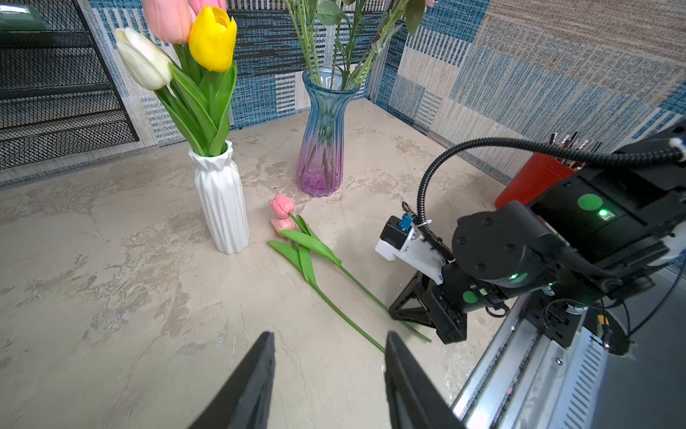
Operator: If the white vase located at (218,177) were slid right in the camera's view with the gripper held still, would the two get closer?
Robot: yes
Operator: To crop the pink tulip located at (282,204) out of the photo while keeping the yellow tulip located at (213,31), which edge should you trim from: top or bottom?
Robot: bottom
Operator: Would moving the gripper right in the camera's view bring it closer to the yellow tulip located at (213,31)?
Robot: no
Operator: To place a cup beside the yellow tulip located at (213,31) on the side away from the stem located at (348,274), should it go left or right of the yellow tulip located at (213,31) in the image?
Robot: left
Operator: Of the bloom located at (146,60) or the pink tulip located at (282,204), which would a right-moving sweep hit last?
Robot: the pink tulip
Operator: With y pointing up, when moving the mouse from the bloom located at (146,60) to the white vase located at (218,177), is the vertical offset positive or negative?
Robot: negative
